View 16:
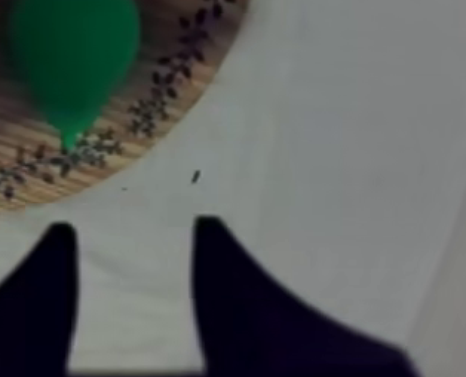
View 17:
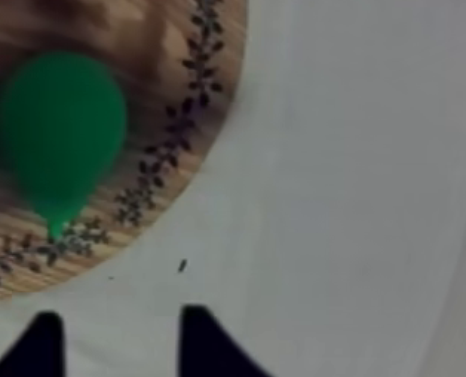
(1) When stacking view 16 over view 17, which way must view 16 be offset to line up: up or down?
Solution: down
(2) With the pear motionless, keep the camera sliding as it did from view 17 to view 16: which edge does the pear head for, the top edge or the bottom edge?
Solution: the top edge
